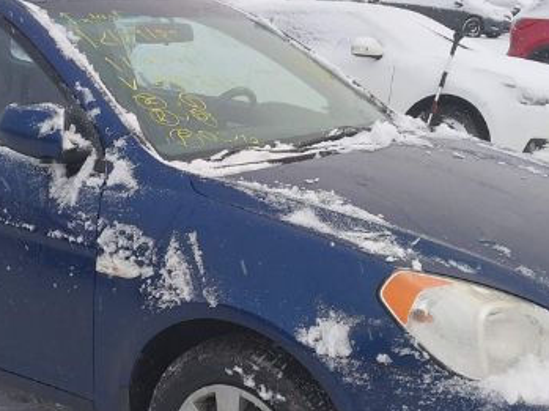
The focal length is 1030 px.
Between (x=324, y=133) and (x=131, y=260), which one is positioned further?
(x=324, y=133)

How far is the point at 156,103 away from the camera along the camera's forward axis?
10.9ft

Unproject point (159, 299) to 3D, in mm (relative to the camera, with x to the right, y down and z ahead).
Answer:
(-325, 267, 2886)

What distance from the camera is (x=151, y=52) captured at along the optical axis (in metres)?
3.58

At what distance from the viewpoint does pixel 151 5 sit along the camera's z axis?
12.8ft

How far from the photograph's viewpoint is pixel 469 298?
266cm

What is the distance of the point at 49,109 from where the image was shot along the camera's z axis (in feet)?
10.1

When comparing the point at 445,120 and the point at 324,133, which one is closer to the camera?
the point at 324,133

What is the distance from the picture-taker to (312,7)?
31.6ft

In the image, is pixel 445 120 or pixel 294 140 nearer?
pixel 294 140

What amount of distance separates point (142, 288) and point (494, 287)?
969 millimetres

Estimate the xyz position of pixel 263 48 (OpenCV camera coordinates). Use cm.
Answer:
(-5, -64, 420)

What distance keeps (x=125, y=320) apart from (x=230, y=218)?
1.48ft

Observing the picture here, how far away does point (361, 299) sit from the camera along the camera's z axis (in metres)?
2.65

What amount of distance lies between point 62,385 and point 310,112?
1391 mm

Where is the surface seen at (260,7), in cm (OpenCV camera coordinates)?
(-14, -186, 974)

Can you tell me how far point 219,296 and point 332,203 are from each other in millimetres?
424

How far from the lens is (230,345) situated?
9.30 feet

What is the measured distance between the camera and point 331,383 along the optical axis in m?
2.65

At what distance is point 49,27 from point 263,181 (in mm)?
954

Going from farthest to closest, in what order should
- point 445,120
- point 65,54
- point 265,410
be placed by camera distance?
1. point 445,120
2. point 65,54
3. point 265,410

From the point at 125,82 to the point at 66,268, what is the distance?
25.6 inches

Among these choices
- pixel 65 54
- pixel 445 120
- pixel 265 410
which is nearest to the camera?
pixel 265 410
